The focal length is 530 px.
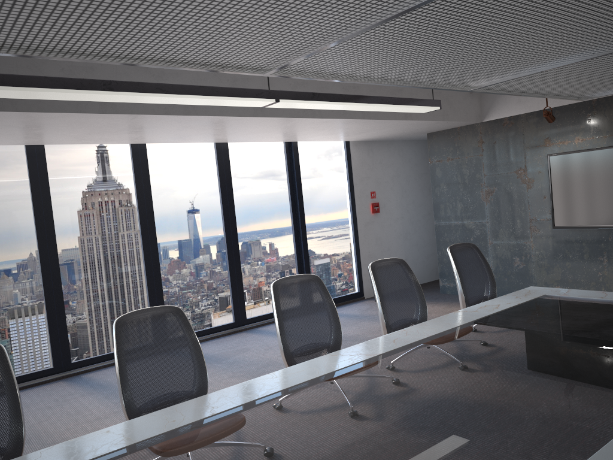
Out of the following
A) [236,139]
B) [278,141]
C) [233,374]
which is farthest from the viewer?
[278,141]

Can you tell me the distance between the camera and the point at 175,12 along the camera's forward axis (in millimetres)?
1703

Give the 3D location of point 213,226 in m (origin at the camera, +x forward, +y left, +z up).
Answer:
(7.08, 1.24, 0.04)

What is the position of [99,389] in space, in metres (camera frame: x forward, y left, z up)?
(5.32, 2.07, -1.60)

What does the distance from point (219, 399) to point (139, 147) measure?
4.58 m

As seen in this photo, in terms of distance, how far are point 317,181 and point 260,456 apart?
635 cm

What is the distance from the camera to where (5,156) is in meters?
5.60

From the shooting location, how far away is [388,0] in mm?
1785

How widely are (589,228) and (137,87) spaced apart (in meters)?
5.48

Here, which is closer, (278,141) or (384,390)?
(384,390)

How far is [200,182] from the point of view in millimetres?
6984

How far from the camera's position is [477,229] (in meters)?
7.79

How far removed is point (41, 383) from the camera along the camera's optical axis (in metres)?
5.69

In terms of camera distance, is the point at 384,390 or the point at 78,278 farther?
the point at 78,278

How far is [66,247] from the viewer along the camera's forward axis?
234 inches

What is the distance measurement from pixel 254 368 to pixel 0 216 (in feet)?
10.2

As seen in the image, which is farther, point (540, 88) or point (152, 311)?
point (540, 88)

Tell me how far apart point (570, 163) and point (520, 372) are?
476cm

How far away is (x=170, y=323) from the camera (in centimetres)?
295

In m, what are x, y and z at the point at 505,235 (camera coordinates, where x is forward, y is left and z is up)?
(7.45, -2.79, -0.08)

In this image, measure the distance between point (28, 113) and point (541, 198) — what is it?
236 inches

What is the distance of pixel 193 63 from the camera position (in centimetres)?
230

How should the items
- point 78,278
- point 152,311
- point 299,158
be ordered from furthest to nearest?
point 299,158 > point 78,278 > point 152,311
